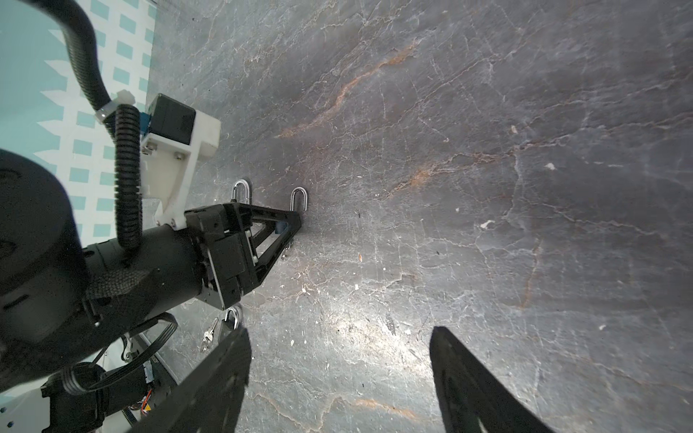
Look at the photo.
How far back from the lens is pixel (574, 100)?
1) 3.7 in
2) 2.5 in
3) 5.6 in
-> 3
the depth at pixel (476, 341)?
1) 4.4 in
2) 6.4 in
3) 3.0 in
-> 2
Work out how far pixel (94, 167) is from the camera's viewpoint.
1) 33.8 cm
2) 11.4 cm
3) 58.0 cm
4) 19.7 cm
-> 3
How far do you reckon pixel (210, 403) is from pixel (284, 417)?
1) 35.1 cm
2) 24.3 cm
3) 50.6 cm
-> 2
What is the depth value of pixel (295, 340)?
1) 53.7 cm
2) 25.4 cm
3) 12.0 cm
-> 2
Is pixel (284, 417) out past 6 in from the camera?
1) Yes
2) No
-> 1
